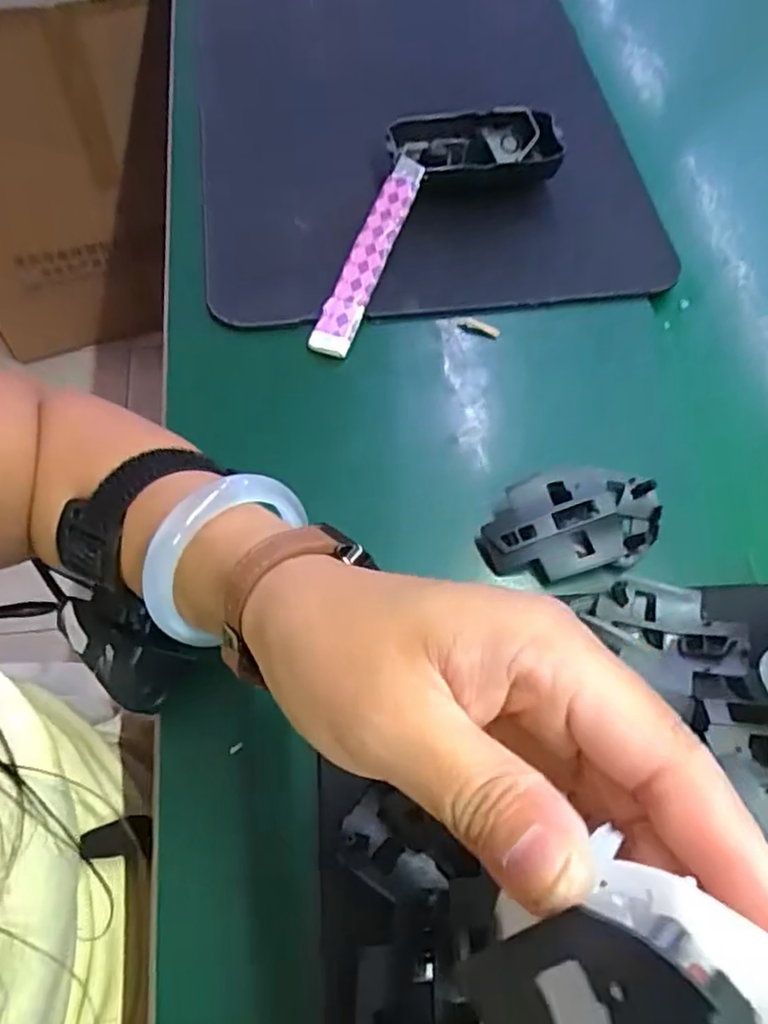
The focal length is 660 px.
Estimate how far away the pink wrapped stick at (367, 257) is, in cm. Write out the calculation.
Edge pixels: (415, 161), (323, 355)
Physical span ≈ 12.6 cm
Apparent span = √((415 - 323)² + (355 - 161)²) = 215 px
Distance from the camera = focal length · physical span / apparent span = 660 · 12.6 / 215 = 38.7 cm
